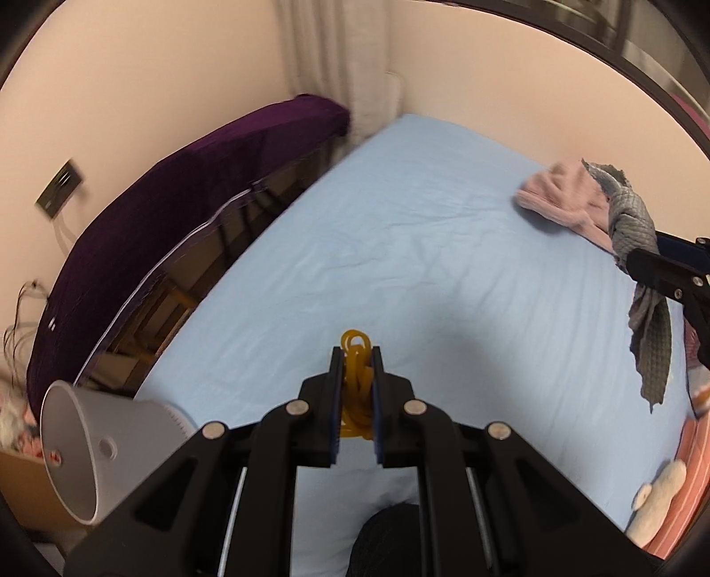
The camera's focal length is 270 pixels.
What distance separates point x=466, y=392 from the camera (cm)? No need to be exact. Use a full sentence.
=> From the lens, point x=466, y=392 is about 43 centimetres away.
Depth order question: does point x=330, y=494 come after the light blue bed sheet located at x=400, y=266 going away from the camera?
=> No.
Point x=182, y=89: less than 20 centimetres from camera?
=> No.
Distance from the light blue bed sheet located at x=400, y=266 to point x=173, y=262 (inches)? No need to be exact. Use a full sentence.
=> distance from point x=173, y=262 to the light blue bed sheet located at x=400, y=266 is roughly 23 inches
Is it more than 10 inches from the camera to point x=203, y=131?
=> Yes.
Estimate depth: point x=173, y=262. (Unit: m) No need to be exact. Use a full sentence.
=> From the viewpoint of this photo, point x=173, y=262 is 0.61 metres away.
